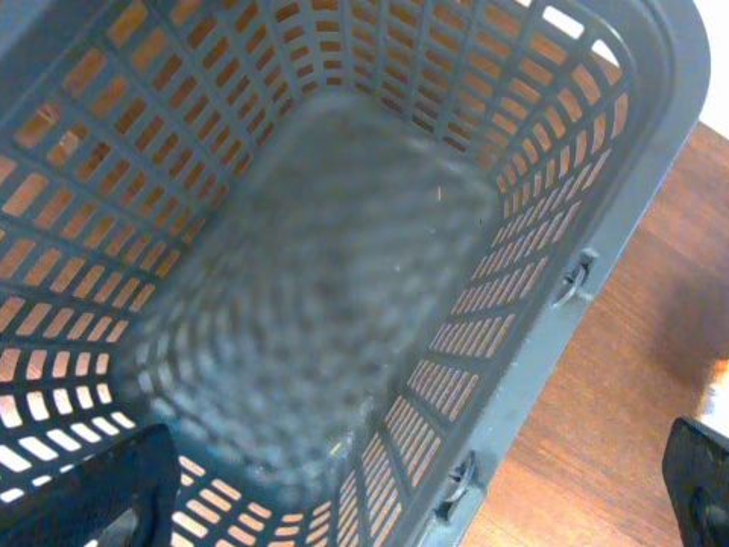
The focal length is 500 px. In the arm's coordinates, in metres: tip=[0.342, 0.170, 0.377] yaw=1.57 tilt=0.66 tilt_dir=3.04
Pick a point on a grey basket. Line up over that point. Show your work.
Grey basket: at (125, 105)
Going straight down, the gripper lands at: (391, 390)
Gap right in the image ≈ -0.170 m
Gap up in the image ≈ 0.172 m
Image right, in the arm's axes = (cos(yaw), sin(yaw)) = (cos(1.57), sin(1.57)) = (0.001, 1.000)
Image up, in the arm's axes = (-sin(yaw), cos(yaw)) = (-1.000, 0.001)
Move = gap right · image right + gap up · image up = -0.170 · (0.001, 1.000) + 0.172 · (-1.000, 0.001) = (-0.172, -0.170) m
New position = tip + move = (0.342, 0.170) + (-0.172, -0.170) = (0.170, 0.000) m
Distance to move = √((-0.172)² + (-0.170)²) = 0.242 m
Already lined up (within 0.02 m)? 0.242 ≥ 0.02, so no
